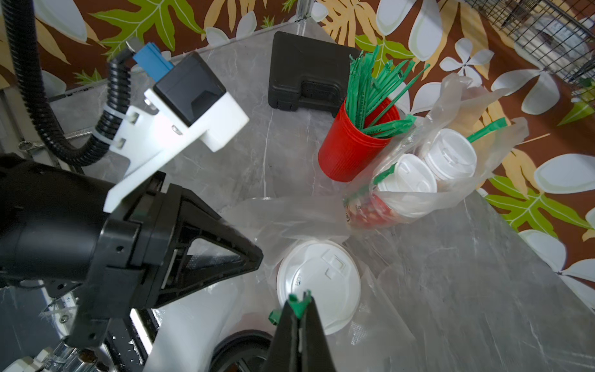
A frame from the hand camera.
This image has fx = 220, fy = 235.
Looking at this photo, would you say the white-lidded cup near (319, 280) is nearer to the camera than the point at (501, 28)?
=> Yes
